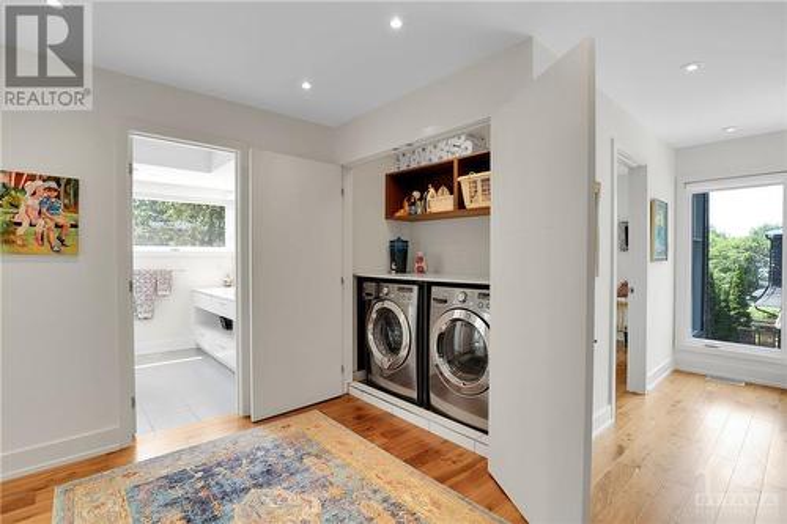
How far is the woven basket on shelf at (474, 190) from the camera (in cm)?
279.2
